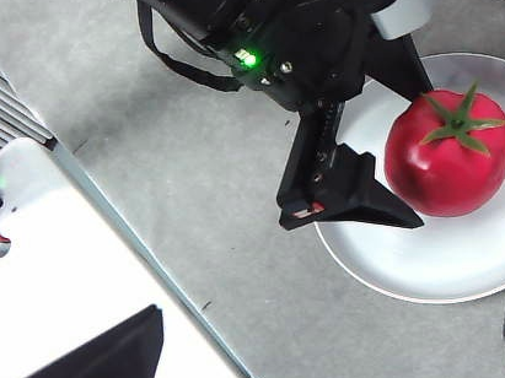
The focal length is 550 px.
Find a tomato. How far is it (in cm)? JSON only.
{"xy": [447, 156], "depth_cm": 30.5}
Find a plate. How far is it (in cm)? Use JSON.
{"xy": [483, 257], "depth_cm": 35.5}
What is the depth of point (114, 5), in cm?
59.9
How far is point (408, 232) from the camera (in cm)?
37.8
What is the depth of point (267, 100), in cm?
47.4
